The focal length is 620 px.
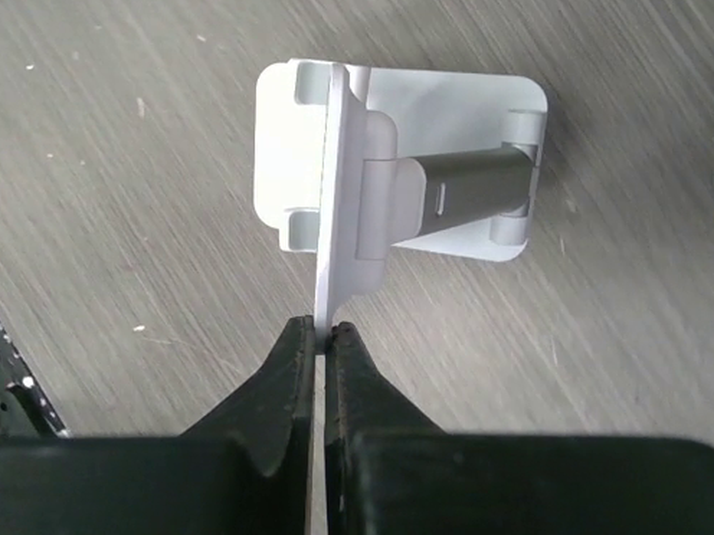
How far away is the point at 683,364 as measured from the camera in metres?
0.27

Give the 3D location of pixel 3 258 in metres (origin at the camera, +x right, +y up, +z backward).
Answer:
(-0.221, 0.006, -0.378)

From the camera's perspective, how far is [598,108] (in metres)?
0.25

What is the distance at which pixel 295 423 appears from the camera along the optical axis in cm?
8.6

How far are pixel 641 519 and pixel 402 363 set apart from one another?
277mm

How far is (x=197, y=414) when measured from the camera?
357 millimetres

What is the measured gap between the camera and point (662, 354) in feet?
0.88

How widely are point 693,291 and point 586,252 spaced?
0.144 feet

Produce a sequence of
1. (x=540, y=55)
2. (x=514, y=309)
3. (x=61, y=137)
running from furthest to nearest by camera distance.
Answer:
(x=61, y=137) > (x=514, y=309) > (x=540, y=55)

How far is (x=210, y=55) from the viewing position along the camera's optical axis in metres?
0.30

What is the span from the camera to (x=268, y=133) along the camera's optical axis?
24.2 cm

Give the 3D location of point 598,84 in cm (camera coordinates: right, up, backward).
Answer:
(9.6, 7.4, -25.2)

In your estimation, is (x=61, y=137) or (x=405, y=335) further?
(x=61, y=137)

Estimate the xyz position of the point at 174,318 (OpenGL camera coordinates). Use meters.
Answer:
(-0.102, -0.029, -0.346)

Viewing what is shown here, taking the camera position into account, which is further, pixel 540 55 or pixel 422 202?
pixel 540 55

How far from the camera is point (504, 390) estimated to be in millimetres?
294

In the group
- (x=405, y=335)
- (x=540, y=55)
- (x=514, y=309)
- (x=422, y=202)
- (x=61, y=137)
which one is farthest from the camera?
(x=61, y=137)

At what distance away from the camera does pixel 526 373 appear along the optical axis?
0.29 metres

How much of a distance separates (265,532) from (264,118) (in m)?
0.21

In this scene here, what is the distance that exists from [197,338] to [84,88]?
0.493 ft

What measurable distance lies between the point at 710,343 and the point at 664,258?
4.0cm

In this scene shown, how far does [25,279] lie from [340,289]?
31.2 centimetres

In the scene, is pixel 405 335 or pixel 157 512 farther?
pixel 405 335
